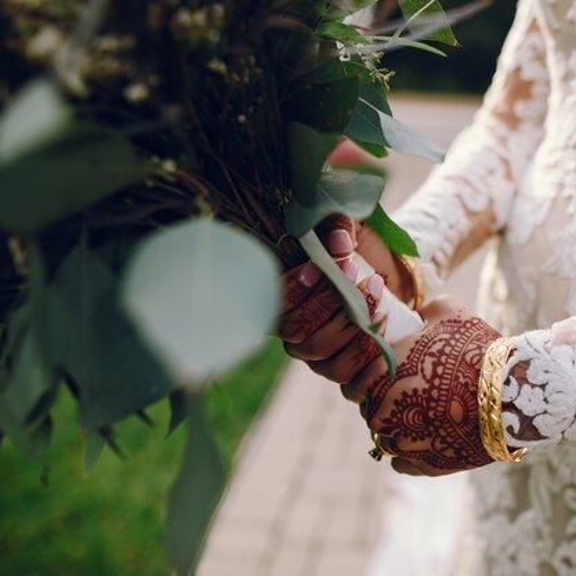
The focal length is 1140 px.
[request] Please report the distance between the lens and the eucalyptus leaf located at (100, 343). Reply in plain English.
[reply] The range from the camera to the eucalyptus leaf located at (100, 343) is 458 millimeters.
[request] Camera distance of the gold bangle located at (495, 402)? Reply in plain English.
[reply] In camera coordinates, the gold bangle located at (495, 402) has a depth of 582 millimeters.
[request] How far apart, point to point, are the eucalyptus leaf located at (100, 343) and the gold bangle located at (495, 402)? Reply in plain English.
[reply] The actual distance between the eucalyptus leaf located at (100, 343) and the gold bangle located at (495, 402) is close to 213 millimeters.
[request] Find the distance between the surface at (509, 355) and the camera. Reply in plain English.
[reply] Seen from the camera, the surface at (509, 355) lies at a depth of 591 millimeters.
